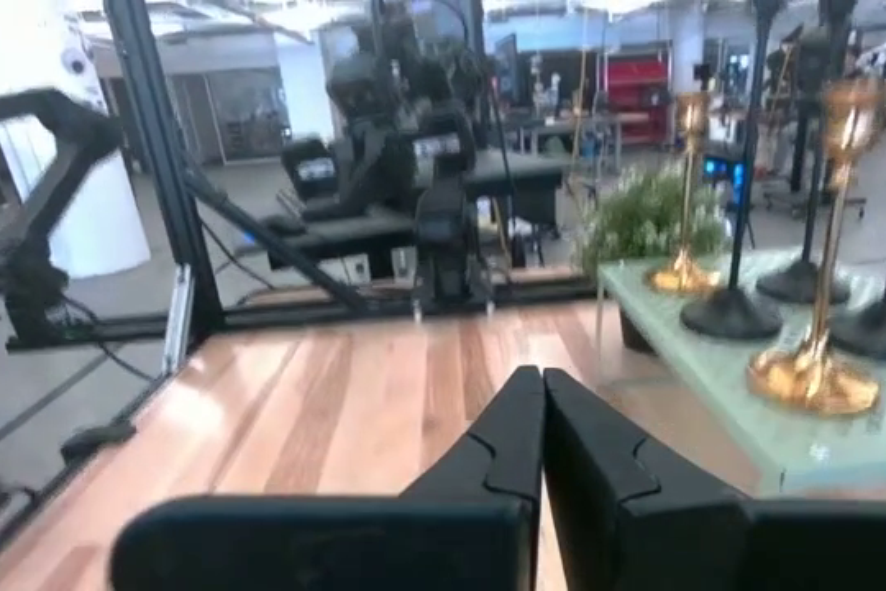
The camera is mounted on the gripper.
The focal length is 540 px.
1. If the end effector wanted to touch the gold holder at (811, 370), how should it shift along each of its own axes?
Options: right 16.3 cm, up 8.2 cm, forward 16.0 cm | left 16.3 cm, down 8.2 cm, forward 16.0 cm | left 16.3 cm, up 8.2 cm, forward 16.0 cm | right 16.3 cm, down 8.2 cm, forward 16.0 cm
right 16.3 cm, down 8.2 cm, forward 16.0 cm
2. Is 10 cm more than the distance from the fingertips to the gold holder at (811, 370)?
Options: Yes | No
No
